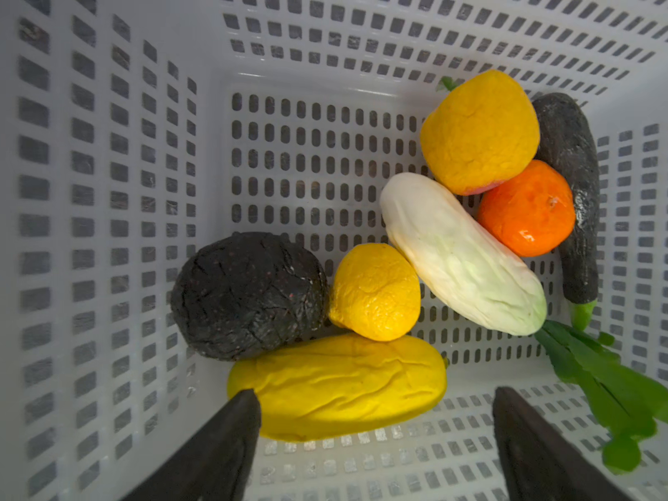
Input: If the gripper moved a little to the left in this view, would it get closer to the white-green cabbage?
Output: No
Input: A scan reads the image's pixels row by row starting from the top. Which does it reach first, the large yellow fruit at (479,134) or the white-green cabbage?
Output: The large yellow fruit
Input: Measured horizontally, which side edge of the photo is a longer distance from the white basket at (112,92): left or right?
Output: Right
Input: If this image loads line by line from the top down, which of the large yellow fruit at (479,134) or the white-green cabbage appears on screen first?
Output: The large yellow fruit
